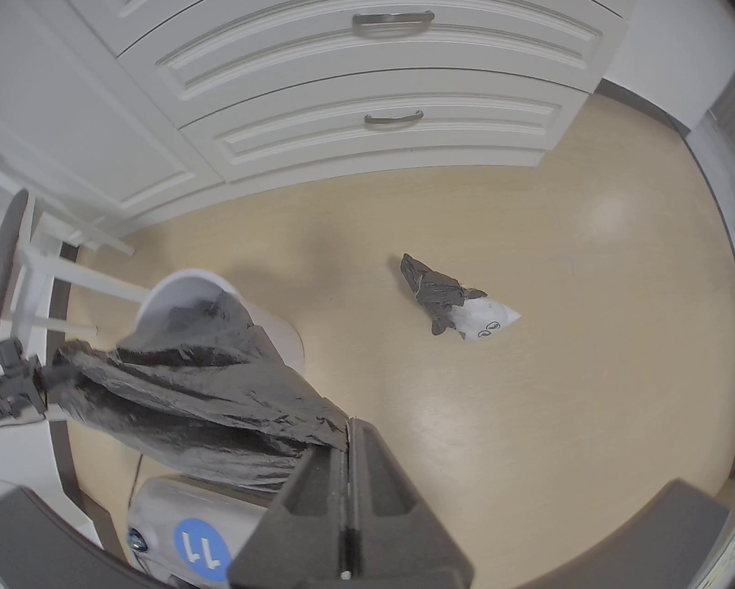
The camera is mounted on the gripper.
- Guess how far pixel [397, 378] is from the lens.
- 442 millimeters
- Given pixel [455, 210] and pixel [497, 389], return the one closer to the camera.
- pixel [497, 389]
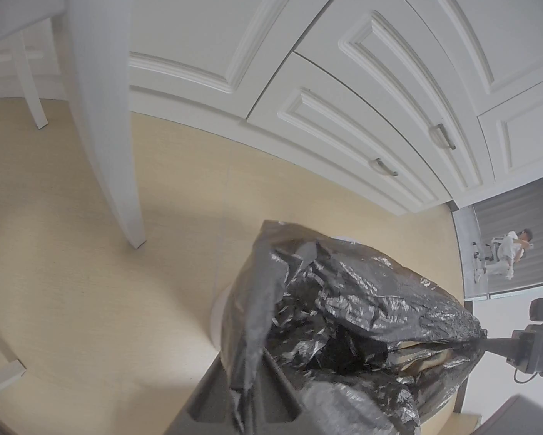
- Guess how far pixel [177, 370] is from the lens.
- 258 millimeters
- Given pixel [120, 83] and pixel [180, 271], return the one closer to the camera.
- pixel [120, 83]
